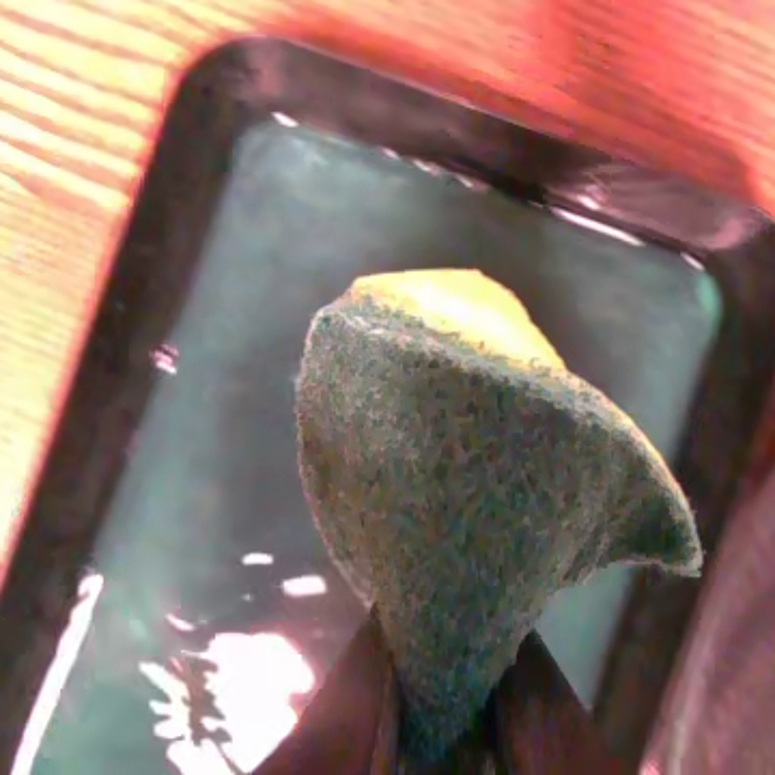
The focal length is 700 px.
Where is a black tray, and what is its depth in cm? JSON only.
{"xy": [661, 298], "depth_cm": 23.5}
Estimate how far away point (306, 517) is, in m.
0.230
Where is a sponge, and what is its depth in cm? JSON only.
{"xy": [489, 483], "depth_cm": 7.3}
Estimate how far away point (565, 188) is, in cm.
23.0
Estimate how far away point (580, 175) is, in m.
0.227
